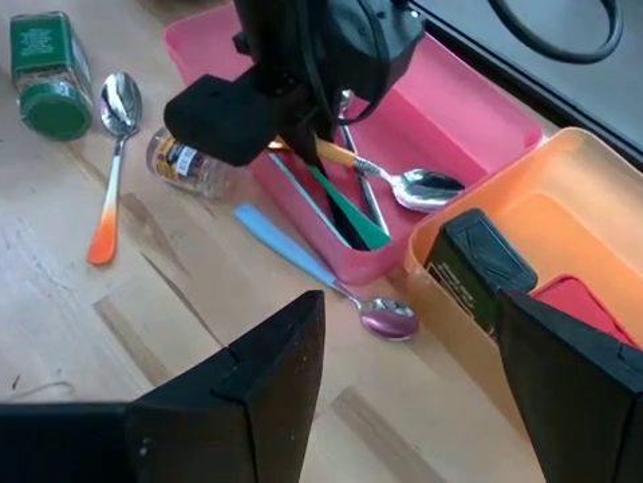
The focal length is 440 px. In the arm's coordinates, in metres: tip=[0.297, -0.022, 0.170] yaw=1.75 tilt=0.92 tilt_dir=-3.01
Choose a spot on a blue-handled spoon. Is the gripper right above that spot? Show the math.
Blue-handled spoon: pixel (315, 262)
Spot straight below the gripper: (378, 428)
Error right in the image ≈ -0.046 m
Error up in the image ≈ 0.108 m
Image right, in the arm's axes = (cos(yaw), sin(yaw)) = (cos(1.75), sin(1.75)) = (-0.178, 0.984)
Image up, in the arm's axes = (-sin(yaw), cos(yaw)) = (-0.984, -0.178)
Move = error right · image right + error up · image up = -0.046 · (-0.178, 0.984) + 0.108 · (-0.984, -0.178) = (-0.098, -0.064) m
Target = tip + move = (0.297, -0.022) + (-0.098, -0.064) = (0.199, -0.086) m
Length of the move = √((-0.098)² + (-0.064)²) = 0.117 m
Lined up (within 0.02 m)? 0.117 ≥ 0.02, so no
